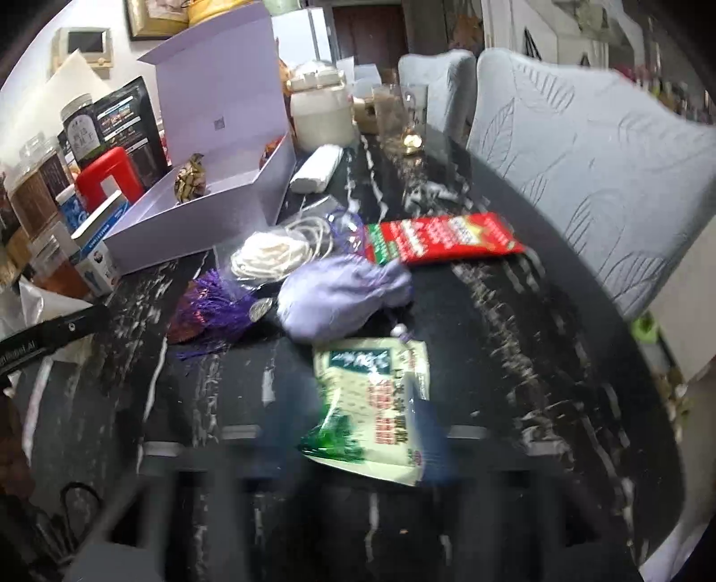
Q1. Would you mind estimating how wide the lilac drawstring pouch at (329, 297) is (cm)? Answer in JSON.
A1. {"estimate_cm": 4.4}

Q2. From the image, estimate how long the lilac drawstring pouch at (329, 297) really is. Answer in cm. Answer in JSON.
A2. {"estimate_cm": 7.9}

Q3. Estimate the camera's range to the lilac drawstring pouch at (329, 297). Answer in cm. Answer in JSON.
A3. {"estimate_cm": 14.3}

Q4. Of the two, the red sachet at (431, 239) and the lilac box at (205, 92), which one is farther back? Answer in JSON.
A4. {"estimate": "lilac box"}

